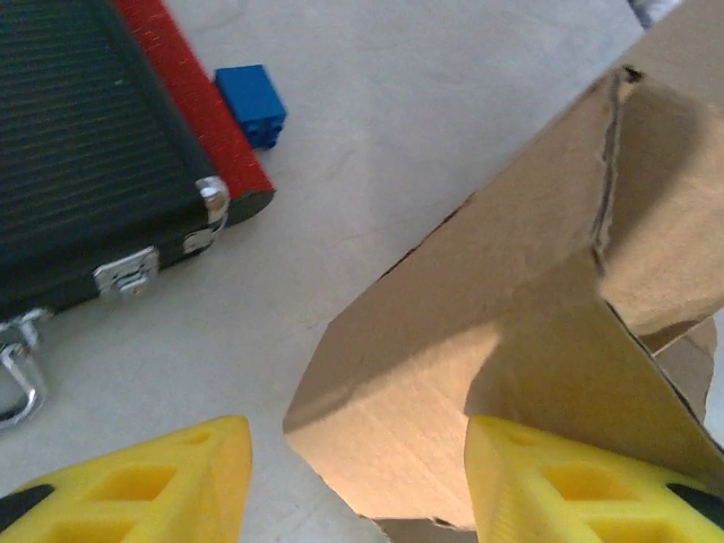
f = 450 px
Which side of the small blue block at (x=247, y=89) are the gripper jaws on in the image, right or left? right
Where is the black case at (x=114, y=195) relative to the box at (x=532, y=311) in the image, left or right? left
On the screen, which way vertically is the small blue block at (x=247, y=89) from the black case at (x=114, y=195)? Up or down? up
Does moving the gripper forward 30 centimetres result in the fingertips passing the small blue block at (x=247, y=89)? Yes.
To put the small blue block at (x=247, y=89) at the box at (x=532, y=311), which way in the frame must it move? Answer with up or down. down
